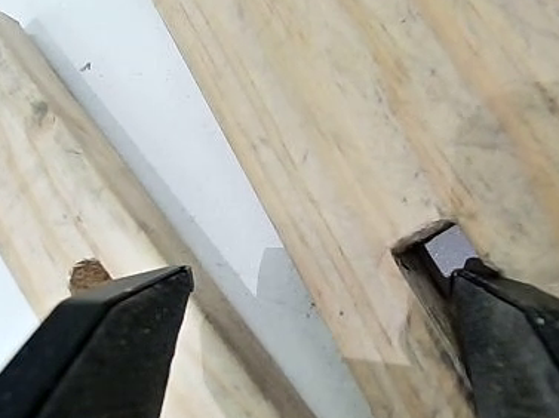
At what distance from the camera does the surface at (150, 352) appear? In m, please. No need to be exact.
0.08 metres.
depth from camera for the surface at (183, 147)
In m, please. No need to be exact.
It's roughly 0.15 metres from the lens.
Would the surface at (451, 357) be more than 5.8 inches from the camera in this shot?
no
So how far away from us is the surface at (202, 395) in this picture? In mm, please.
It's roughly 108 millimetres from the lens.
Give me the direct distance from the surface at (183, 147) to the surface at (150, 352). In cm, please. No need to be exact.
About 8 centimetres apart.
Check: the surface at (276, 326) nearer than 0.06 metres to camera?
no
